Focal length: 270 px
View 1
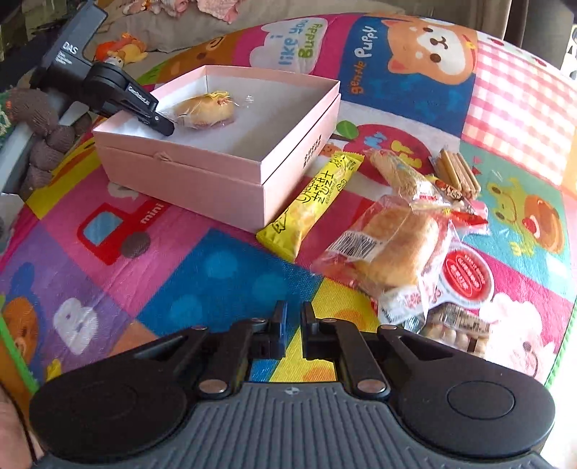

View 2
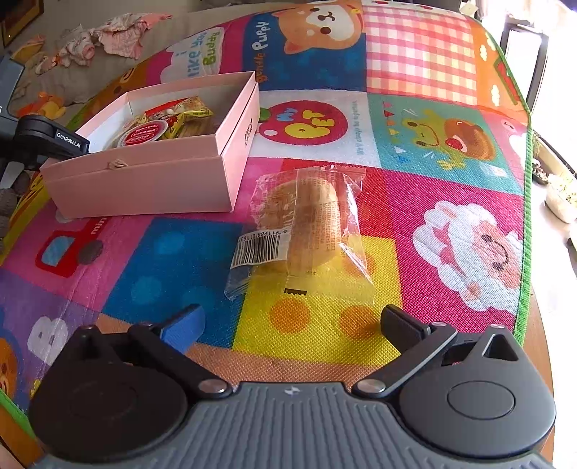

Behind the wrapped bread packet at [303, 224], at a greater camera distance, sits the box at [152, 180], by 3.5 cm.
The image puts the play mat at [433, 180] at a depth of 24.4 cm.
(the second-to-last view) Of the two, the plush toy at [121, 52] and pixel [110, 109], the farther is the plush toy at [121, 52].
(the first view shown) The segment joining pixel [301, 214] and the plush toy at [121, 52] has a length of 140.5 cm.
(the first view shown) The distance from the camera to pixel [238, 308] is 17.4 cm.
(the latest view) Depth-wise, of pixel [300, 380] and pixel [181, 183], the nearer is pixel [300, 380].
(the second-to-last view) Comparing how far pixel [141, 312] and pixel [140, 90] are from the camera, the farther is pixel [140, 90].
